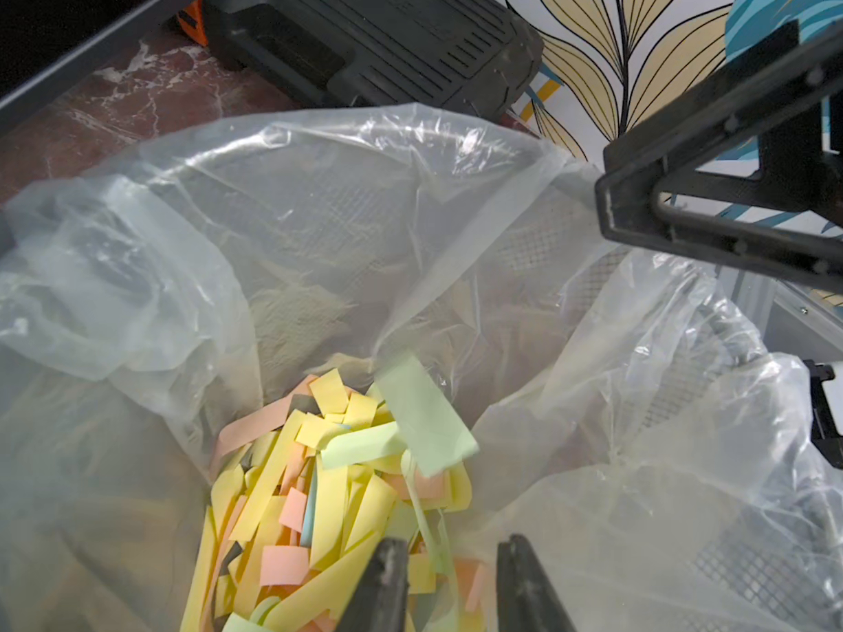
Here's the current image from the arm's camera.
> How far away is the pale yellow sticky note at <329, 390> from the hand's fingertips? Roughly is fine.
~9 in
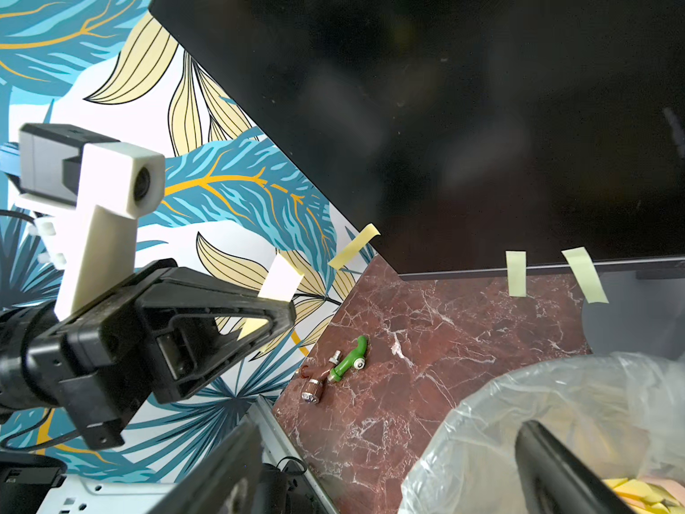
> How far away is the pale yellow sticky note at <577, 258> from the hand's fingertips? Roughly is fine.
~11 in
